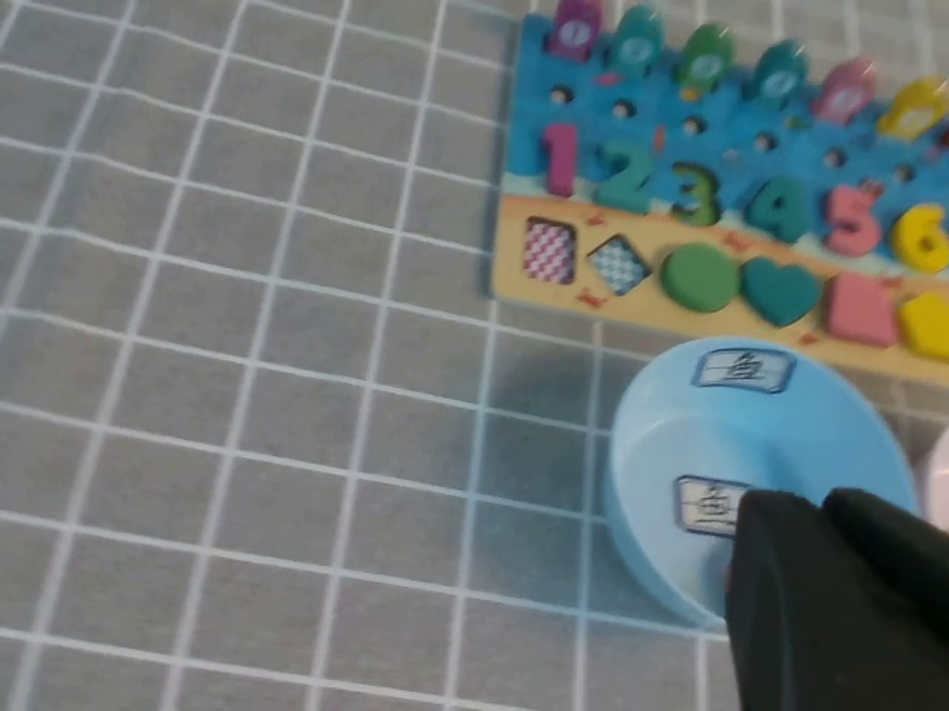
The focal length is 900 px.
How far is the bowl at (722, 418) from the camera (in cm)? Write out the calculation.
Actual span ≈ 12.1 cm
Edges: (612, 539), (858, 392)
Apparent span = √((858 - 612)² + (539 - 392)²) = 287 px
Distance = focal length × actual span / apparent span = 900 × 12.1 / 287 = 37.9 cm
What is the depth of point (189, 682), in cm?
32.4
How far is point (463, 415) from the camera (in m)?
0.395
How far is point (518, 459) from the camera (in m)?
0.390
